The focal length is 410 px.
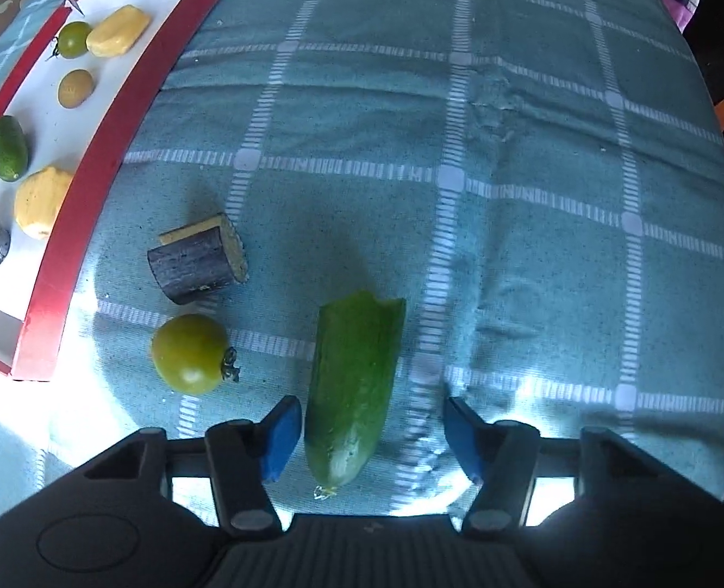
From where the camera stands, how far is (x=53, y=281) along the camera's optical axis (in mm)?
171

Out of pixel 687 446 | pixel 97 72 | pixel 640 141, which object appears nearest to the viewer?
pixel 687 446

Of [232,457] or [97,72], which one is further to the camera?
[97,72]

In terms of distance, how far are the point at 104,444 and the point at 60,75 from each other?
303 mm

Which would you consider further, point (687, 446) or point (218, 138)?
point (218, 138)

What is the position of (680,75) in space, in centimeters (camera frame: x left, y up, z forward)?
(-24.0, 16.9, 20.1)

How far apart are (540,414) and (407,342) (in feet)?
0.22

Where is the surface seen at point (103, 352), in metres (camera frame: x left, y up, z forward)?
(0.138, -0.030, 0.182)

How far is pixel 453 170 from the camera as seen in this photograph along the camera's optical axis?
18.9 centimetres

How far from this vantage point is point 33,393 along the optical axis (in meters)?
0.18

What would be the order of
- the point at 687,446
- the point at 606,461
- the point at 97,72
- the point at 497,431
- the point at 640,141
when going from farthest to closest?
1. the point at 97,72
2. the point at 640,141
3. the point at 687,446
4. the point at 497,431
5. the point at 606,461

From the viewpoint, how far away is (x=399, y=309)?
157 mm

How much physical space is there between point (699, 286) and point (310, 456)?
220 millimetres

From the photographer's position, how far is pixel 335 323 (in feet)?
0.49

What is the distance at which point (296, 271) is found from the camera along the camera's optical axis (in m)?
0.18

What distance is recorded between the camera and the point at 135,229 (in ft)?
0.65

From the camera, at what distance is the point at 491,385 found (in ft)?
0.54

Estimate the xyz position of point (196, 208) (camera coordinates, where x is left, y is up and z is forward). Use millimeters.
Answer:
(87, 45, 197)

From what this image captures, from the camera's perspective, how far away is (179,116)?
0.692ft

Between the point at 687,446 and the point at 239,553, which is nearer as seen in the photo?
the point at 239,553

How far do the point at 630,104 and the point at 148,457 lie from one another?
29.5 cm

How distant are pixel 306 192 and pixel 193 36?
0.17 meters

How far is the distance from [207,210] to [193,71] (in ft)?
0.36
